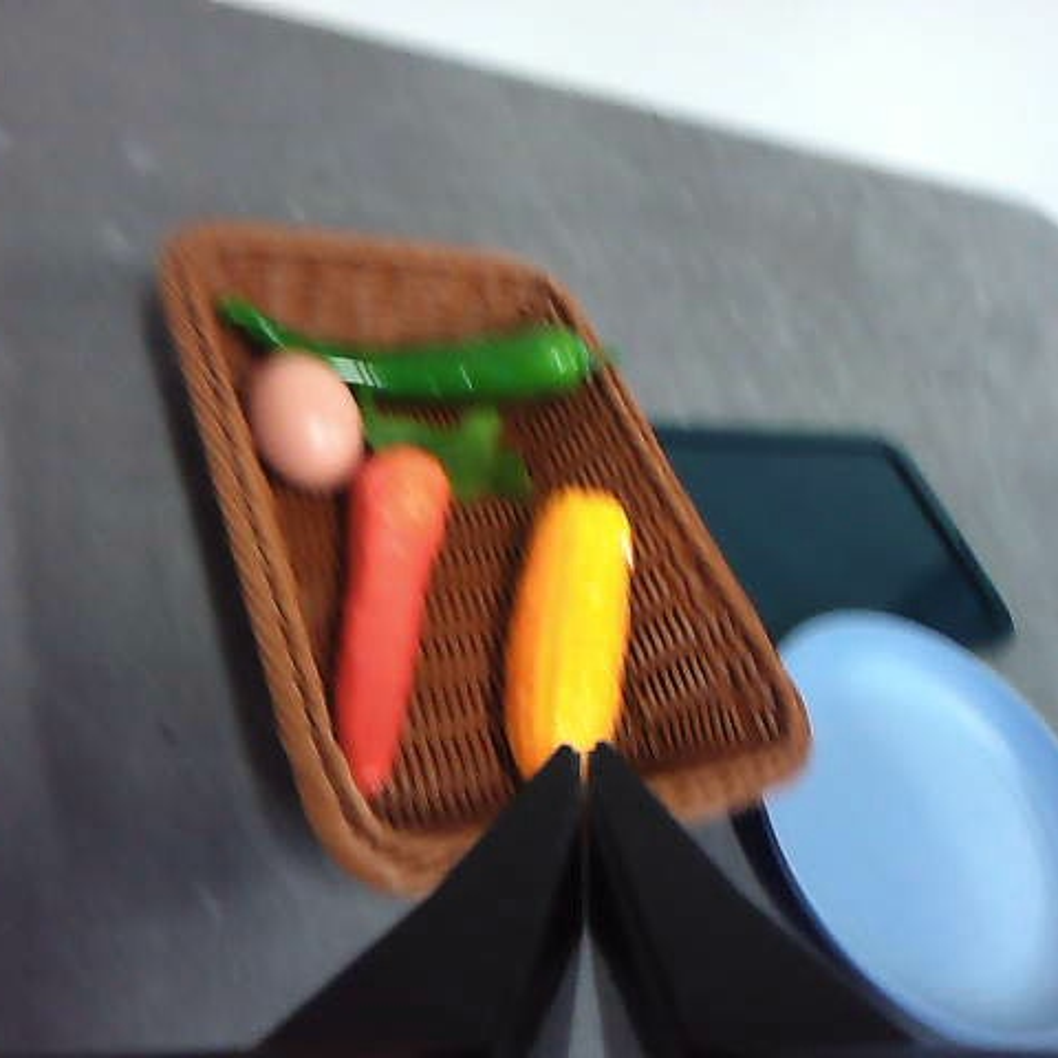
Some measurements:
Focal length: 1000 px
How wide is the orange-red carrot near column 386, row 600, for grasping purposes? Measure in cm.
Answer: 3.0 cm wide.
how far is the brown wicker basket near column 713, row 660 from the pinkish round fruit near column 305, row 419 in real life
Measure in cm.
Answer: Straight line: 19.0 cm.
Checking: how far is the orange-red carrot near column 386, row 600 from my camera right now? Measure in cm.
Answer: Somewhere near 36.6 cm.
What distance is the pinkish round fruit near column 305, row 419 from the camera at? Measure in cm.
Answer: Estimated at 39.3 cm.
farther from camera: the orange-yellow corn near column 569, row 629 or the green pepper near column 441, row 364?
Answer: It's the green pepper.
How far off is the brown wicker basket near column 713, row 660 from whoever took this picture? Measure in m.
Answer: Its depth is about 0.410 m.
